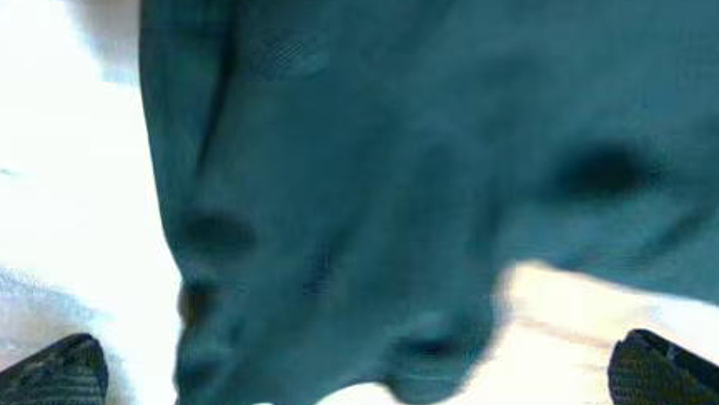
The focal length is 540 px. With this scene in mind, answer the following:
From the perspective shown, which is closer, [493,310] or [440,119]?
[440,119]

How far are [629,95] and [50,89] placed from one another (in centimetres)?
19.0

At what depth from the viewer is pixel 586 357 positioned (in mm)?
271

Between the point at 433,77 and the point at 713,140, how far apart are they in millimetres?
128

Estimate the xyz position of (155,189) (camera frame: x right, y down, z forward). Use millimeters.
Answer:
(-63, -4, 166)

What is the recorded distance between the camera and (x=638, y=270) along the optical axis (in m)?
0.242

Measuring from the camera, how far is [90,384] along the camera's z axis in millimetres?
94

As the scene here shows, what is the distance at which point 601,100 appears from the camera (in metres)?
0.194

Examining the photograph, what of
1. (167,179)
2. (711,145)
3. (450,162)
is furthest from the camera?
(711,145)

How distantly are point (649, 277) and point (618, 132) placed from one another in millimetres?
82

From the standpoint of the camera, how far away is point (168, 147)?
15.9cm

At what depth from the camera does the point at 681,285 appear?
25.6cm

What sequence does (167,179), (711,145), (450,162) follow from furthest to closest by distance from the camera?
1. (711,145)
2. (450,162)
3. (167,179)

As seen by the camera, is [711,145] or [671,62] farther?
[711,145]

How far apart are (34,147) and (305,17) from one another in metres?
0.084

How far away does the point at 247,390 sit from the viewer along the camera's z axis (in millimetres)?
216

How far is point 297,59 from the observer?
0.509ft

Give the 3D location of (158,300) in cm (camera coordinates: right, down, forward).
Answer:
(-6.9, 3.3, 18.8)

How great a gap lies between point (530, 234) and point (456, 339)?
56 mm

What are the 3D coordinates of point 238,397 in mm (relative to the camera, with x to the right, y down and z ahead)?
(-47, 76, 216)

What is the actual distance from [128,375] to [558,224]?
0.172m

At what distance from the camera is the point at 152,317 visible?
0.190 m
